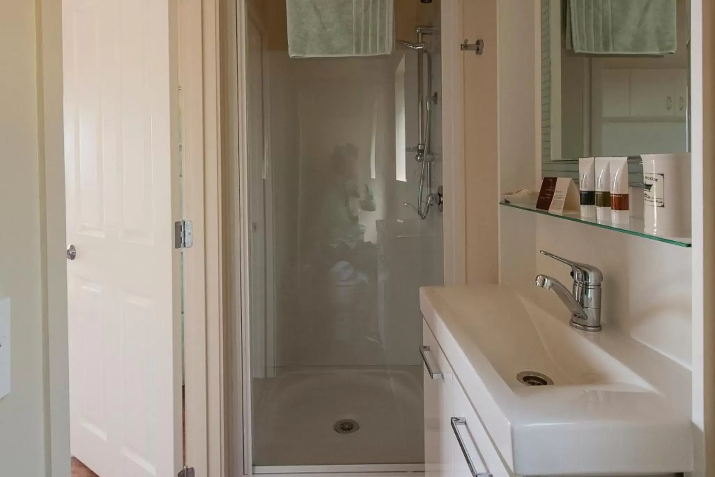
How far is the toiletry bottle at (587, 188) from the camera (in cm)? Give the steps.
Endpoints: (586, 157), (587, 220)
Physical size ~ 13.0 cm
Size in the image = sqrt((587 - 586)**2 + (220 - 157)**2) = 63 px
Focal length ~ 470 px
Distance = focal length * physical size / size in the image = 470 * 13.0 / 63 = 97.0 cm
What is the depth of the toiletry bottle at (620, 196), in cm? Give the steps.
Endpoints: (619, 157), (621, 226)
Physical size ~ 12.7 cm
Size in the image = sqrt((621 - 619)**2 + (226 - 157)**2) = 69 px
Distance = focal length * physical size / size in the image = 470 * 12.7 / 69 = 86.5 cm
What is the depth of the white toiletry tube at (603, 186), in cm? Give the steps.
Endpoints: (603, 157), (602, 224)
Physical size ~ 13.1 cm
Size in the image = sqrt((603 - 602)**2 + (224 - 157)**2) = 67 px
Distance = focal length * physical size / size in the image = 470 * 13.1 / 67 = 91.9 cm
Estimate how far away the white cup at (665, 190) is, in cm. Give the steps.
Endpoints: (666, 153), (669, 238)
Physical size ~ 13.6 cm
Size in the image = sqrt((669 - 666)**2 + (238 - 153)**2) = 85 px
Distance = focal length * physical size / size in the image = 470 * 13.6 / 85 = 75.2 cm
